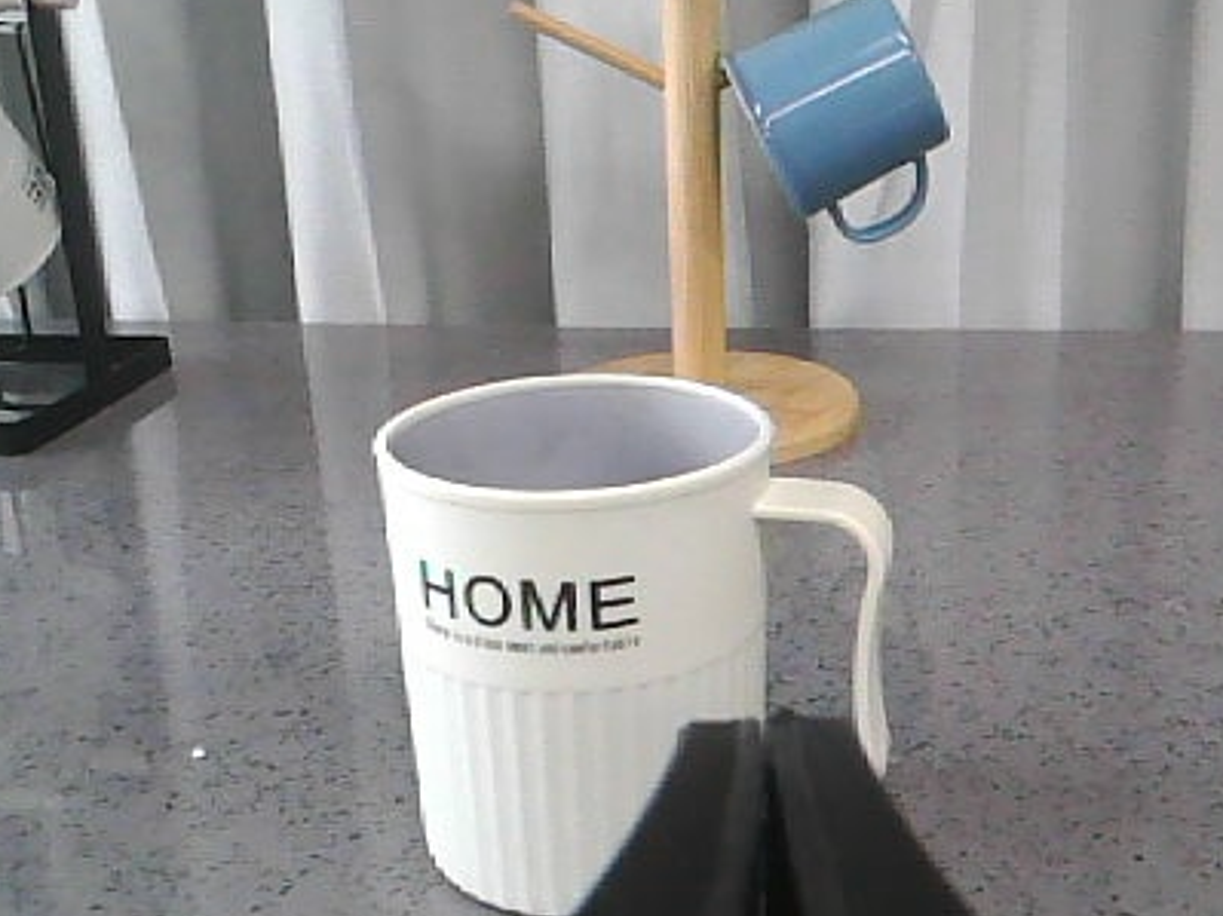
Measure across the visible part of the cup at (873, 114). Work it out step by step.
Physical size: about 6.5 cm
Edges: (774, 161), (932, 87)
Size in the image = sqrt((932 - 774)^2 + (161 - 87)^2) = 174 px
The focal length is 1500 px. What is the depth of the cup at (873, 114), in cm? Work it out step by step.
Distance from the camera = focal length * physical size / size in the image = 1500 * 6.5 / 174 = 56.0 cm
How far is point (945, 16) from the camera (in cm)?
68.9
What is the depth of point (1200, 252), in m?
0.721
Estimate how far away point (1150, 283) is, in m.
0.739
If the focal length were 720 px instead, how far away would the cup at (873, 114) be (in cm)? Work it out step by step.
Distance from the camera = focal length * physical size / size in the image = 720 * 6.5 / 174 = 26.9 cm
